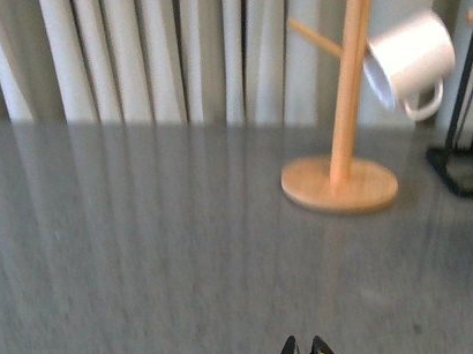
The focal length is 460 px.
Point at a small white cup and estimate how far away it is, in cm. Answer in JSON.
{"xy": [408, 60], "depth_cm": 41.6}
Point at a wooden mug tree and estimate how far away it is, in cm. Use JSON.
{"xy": [339, 182], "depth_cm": 49.6}
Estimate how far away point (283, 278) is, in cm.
36.9
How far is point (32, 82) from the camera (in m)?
0.696
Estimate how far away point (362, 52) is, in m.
0.428
